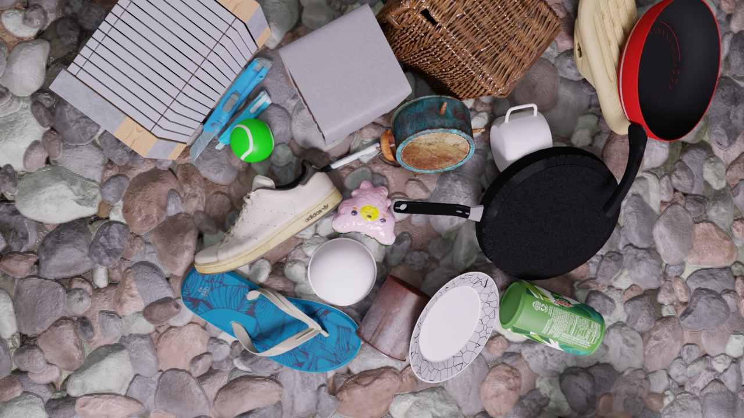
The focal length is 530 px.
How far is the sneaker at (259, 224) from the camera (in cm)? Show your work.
Edge pixels: (194, 266), (330, 177)
True span across the view ≈ 24.2 cm
Span in the image = √((330 - 194)² + (266 - 177)²) = 163 px
Depth = focal length · true span / span in the image = 530 · 24.2 / 163 = 78.7 cm
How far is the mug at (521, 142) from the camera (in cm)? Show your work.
Edge pixels: (490, 148), (546, 120)
True span across the view ≈ 9.4 cm
Span in the image = √((546 - 490)² + (148 - 120)²) = 63 px
Depth = focal length · true span / span in the image = 530 · 9.4 / 63 = 79.1 cm
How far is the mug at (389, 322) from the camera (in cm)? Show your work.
Edge pixels: (414, 286), (378, 350)
True span across the view ≈ 11.5 cm
Span in the image = √((414 - 378)² + (350 - 286)²) = 73 px
Depth = focal length · true span / span in the image = 530 · 11.5 / 73 = 83.5 cm
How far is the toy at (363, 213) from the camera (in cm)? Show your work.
Edge pixels: (367, 180), (367, 236)
True span across the view ≈ 8.6 cm
Span in the image = 236 - 180 = 56 px
Depth = focal length · true span / span in the image = 530 · 8.6 / 56 = 81.4 cm
